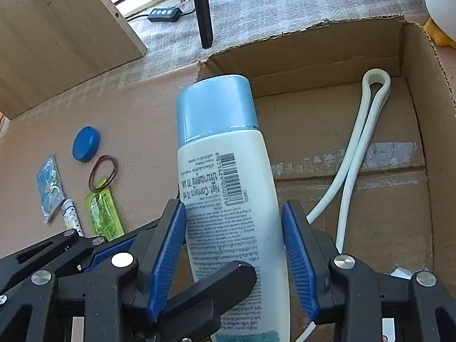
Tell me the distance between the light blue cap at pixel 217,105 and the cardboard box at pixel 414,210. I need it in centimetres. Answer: roughly 14.9 cm
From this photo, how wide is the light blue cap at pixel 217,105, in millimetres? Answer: roughly 37 mm
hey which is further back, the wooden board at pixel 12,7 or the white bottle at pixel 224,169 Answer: the wooden board
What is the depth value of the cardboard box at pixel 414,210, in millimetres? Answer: roughly 157 mm
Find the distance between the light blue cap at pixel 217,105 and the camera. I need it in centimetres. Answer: roughly 12.4 cm
